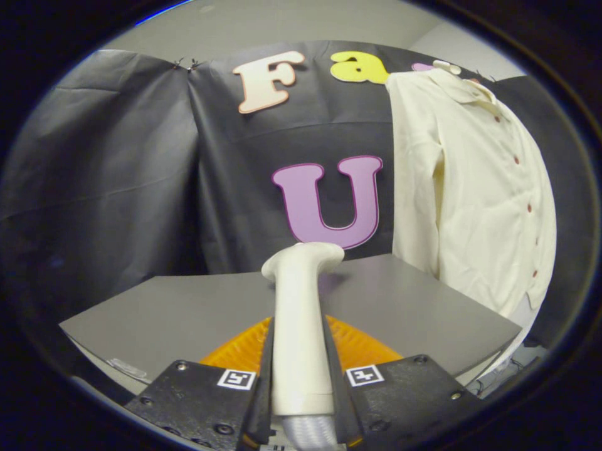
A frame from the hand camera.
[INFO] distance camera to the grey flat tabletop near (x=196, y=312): 19 centimetres
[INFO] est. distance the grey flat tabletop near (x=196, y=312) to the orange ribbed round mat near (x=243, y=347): 14 centimetres
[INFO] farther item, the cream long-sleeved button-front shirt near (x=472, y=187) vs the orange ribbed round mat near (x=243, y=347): the cream long-sleeved button-front shirt
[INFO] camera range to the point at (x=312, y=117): 55 centimetres
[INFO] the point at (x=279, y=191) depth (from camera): 62 centimetres
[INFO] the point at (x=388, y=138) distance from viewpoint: 54 centimetres
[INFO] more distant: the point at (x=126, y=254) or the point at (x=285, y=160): the point at (x=285, y=160)
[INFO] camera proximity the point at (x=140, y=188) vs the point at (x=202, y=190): the point at (x=140, y=188)
